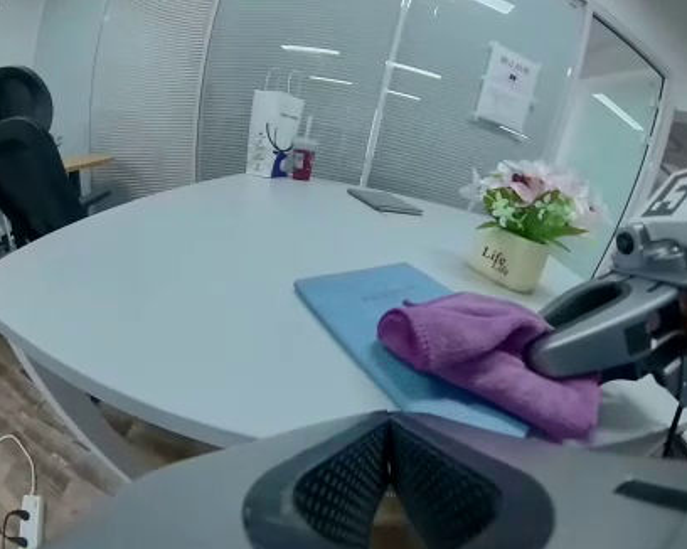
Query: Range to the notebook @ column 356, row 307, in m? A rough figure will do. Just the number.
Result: 0.22
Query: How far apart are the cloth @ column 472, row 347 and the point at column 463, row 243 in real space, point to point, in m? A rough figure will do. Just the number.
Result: 0.43
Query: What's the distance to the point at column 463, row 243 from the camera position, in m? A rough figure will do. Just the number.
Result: 0.51
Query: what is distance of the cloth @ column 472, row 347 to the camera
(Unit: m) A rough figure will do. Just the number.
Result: 0.13
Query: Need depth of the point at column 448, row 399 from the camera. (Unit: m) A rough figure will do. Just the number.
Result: 0.14
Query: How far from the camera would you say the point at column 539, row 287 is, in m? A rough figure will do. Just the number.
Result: 0.36
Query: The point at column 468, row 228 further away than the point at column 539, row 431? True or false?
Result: true
